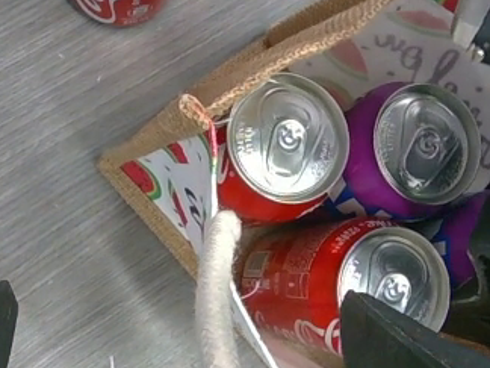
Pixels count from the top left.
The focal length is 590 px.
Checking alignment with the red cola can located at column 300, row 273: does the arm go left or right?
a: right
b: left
a
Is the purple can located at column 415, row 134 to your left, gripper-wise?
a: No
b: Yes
a
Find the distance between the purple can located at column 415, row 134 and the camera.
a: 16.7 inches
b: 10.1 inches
b
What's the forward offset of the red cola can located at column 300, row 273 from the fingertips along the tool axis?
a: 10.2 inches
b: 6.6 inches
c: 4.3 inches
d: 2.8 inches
d
